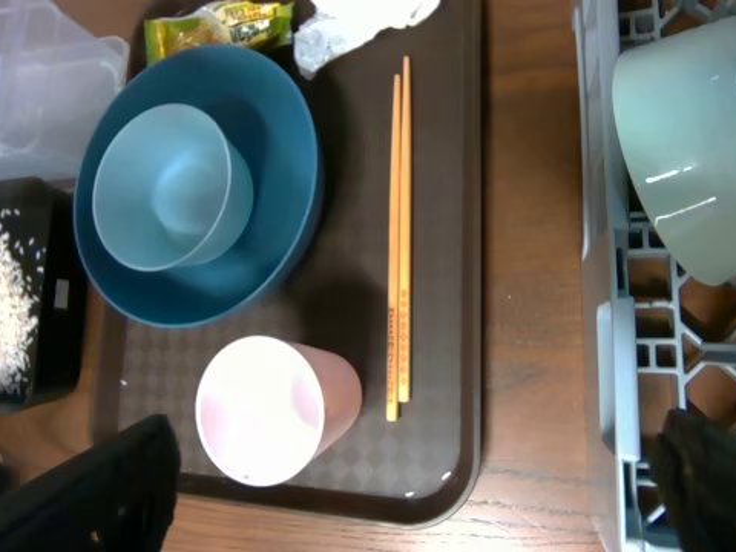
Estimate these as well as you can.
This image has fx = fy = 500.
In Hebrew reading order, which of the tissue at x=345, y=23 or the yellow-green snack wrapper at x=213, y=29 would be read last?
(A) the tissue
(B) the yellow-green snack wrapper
(B) the yellow-green snack wrapper
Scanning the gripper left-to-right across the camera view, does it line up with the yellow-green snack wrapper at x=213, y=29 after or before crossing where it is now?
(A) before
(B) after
(A) before
